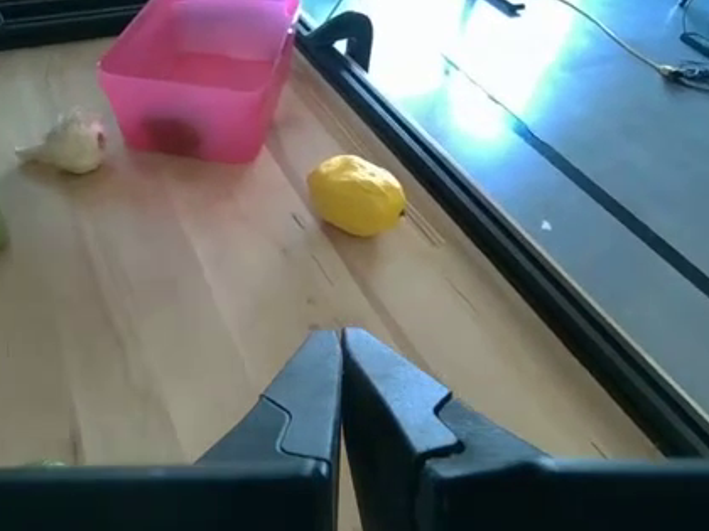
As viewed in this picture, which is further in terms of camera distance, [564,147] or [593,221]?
[564,147]

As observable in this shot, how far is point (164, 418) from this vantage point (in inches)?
10.75

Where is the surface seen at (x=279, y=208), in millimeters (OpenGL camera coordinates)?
(-55, 41, -393)

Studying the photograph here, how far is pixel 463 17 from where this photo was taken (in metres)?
2.85

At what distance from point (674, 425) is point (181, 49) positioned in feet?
1.57

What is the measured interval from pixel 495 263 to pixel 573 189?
67.59 inches

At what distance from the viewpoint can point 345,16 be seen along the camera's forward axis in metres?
0.53

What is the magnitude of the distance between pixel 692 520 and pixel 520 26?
10.439 ft

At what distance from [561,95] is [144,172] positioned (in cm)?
234.0

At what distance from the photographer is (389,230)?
39.4cm

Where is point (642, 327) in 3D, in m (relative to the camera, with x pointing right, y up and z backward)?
(0.764, -0.167, -1.558)

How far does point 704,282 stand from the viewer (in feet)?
5.66

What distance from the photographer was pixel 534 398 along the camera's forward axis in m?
0.32

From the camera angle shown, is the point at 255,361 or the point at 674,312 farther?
the point at 674,312

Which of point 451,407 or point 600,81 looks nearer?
point 451,407

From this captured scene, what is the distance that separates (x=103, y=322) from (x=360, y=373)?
0.867ft

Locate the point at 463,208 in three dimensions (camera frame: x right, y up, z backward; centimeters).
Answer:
(7.6, 4.1, -40.3)

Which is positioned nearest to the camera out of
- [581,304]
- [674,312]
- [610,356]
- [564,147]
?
[610,356]

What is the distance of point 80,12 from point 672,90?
2676 millimetres

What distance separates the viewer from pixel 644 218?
1.89 meters

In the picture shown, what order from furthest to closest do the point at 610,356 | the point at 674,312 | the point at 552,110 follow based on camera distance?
the point at 552,110, the point at 674,312, the point at 610,356

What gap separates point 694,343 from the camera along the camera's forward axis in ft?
5.10

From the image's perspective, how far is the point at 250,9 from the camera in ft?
1.59
